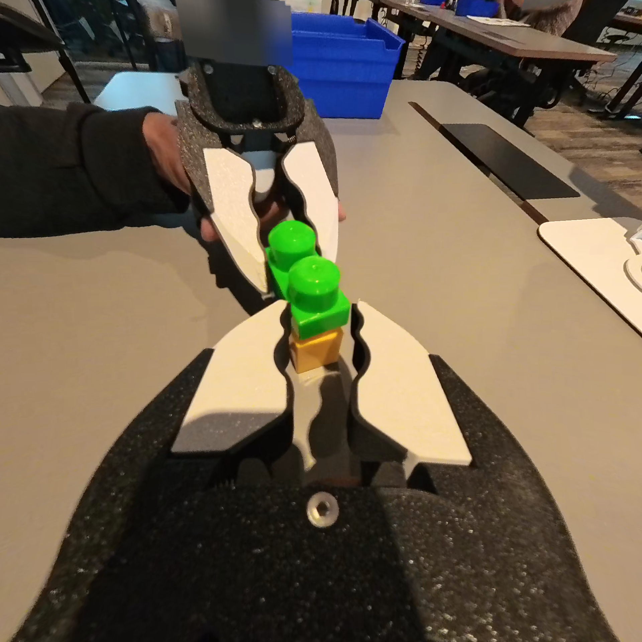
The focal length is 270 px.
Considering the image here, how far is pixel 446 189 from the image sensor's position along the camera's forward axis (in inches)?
14.23

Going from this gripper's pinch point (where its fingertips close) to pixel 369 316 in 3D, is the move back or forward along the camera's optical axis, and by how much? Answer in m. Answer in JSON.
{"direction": "back", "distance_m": 0.032}

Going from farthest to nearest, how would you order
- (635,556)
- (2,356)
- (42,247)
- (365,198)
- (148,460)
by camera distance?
(365,198), (42,247), (2,356), (635,556), (148,460)

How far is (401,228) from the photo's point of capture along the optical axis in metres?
0.30

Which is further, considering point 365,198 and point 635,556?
point 365,198

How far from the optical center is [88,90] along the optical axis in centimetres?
259.7

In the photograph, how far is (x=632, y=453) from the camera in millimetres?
175

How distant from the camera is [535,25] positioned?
2.18 meters

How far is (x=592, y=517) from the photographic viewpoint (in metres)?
0.15

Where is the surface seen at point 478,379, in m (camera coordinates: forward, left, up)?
(0.200, -0.117, -0.043)

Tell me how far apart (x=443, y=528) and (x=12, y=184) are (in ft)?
1.15

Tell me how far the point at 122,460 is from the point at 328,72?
1.828 feet

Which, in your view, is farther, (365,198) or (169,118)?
(365,198)

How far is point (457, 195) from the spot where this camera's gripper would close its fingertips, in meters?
0.32

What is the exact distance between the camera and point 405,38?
3.12 metres

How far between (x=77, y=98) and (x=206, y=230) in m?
3.67

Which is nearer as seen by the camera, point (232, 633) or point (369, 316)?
point (232, 633)

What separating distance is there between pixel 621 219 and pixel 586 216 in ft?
0.12

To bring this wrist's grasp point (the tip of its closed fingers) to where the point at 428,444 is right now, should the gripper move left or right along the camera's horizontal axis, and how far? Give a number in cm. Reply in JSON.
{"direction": "right", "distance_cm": 2.6}

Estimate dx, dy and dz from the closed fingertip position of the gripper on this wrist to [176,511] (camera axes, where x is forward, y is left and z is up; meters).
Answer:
(-0.095, 0.025, -0.045)

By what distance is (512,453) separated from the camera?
6.2 centimetres

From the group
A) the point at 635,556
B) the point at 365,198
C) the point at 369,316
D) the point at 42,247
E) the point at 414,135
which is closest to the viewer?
the point at 369,316

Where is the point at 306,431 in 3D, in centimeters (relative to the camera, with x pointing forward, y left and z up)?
(17.0, 0.9, -7.0)

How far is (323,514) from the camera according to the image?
53mm

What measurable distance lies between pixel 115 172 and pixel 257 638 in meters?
0.30

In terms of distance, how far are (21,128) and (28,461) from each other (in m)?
0.25

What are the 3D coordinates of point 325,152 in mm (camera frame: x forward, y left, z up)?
(184, -3, 115)
